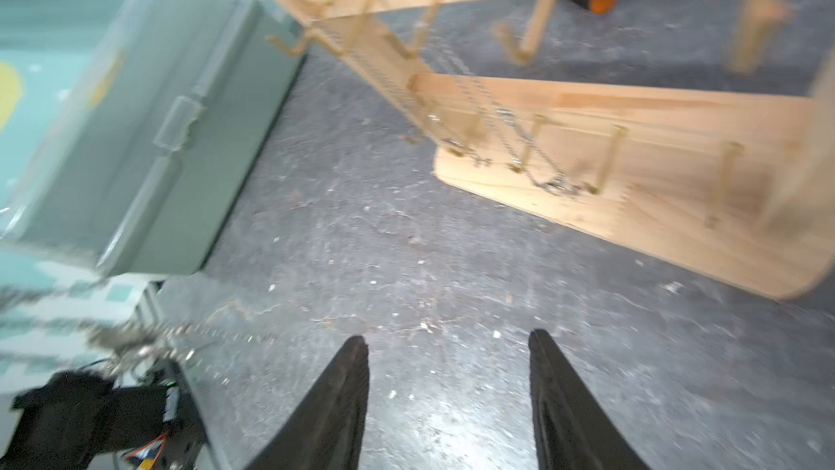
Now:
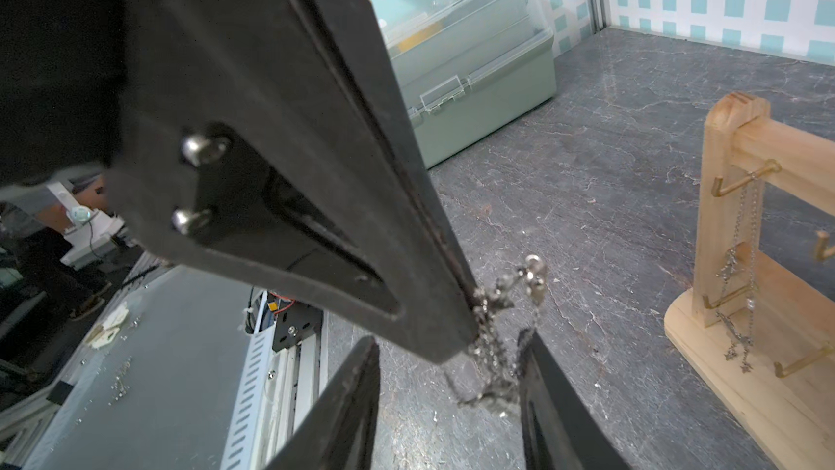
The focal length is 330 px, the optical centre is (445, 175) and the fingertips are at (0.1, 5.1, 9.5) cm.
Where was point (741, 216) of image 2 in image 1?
[388, 56]
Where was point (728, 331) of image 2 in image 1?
[456, 147]
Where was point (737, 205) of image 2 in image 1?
[371, 49]
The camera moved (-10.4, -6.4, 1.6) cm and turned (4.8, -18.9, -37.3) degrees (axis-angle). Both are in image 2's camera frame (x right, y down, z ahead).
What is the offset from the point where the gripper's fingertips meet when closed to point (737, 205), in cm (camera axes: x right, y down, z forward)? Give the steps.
In image 1: (371, 49)
Lens distortion: small
With the camera's turn undone = (371, 49) rotated by (-4.8, 18.9, 37.3) degrees = (556, 92)
Parallax in x = 556 - 737 = -181 px
Pixels from centre = 556 - 445 = 111 px
Depth = (focal length * move right - pixels from centre * move ahead) / parallax = (330 * (-10.4) - 111 * 1.6) / (-181) = (-3432 - 177.6) / (-181) = -3609.6 / (-181) = 19.9 cm
Right of the camera = (x - centre x) * depth / focal length = (737 - 445) * 19.9 / 330 = 17.6 cm
Down from the camera = (y - centre y) * depth / focal length = (205 - 175) * 19.9 / 330 = 1.8 cm
Offset = (right, down, depth) - fingertips = (17.6, 1.8, 19.9) - (0.1, 5.1, 9.5) = (17.5, -3.3, 10.4) cm
Between the fingers? no
